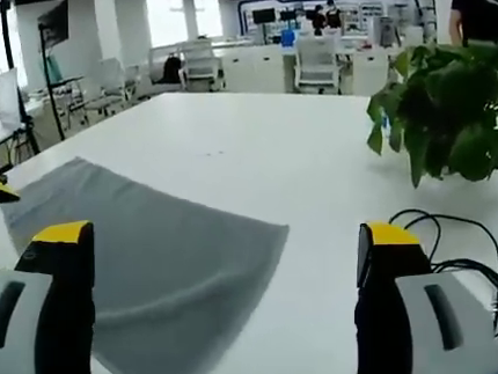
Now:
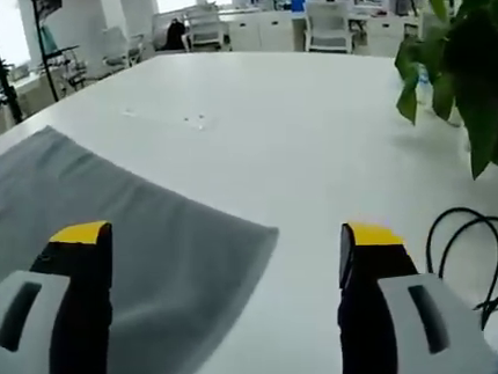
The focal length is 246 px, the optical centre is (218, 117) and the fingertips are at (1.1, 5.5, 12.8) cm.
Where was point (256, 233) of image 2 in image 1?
[268, 231]
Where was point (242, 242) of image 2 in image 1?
[256, 239]
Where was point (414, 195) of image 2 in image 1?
[377, 202]
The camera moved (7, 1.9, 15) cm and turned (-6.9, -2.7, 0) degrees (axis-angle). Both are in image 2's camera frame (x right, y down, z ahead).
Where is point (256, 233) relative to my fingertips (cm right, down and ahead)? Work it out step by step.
In image 1: (268, 231)
Lens distortion: too large to triangulate
Depth by eye ≈ 23.6 cm
Right of the camera ≈ 3.9 cm
Down from the camera ≈ 12.3 cm
From the fingertips = (right, down, depth) − fingertips = (3.9, 12.3, 23.6) − (1.1, 5.5, 12.8) = (2.8, 6.8, 10.8) cm
Between the fingers? no
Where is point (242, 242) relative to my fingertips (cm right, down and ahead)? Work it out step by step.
In image 1: (256, 239)
Lens distortion: too large to triangulate
Depth by eye ≈ 22.9 cm
Right of the camera ≈ 2.5 cm
Down from the camera ≈ 13.0 cm
From the fingertips = (right, down, depth) − fingertips = (2.5, 13.0, 22.9) − (1.1, 5.5, 12.8) = (1.4, 7.5, 10.1) cm
Between the fingers? no
